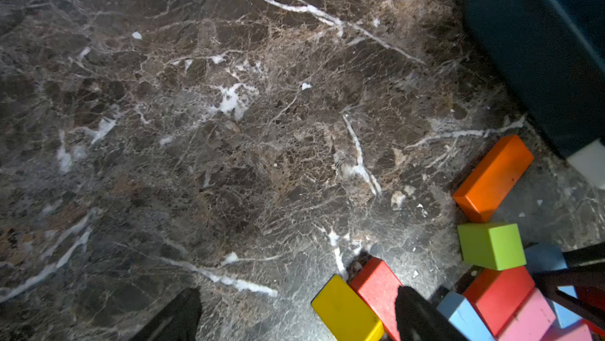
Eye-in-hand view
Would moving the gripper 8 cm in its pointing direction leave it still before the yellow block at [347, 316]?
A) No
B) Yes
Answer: A)
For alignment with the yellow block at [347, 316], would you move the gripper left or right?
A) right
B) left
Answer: A)
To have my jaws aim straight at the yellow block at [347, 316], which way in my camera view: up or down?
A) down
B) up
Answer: A)
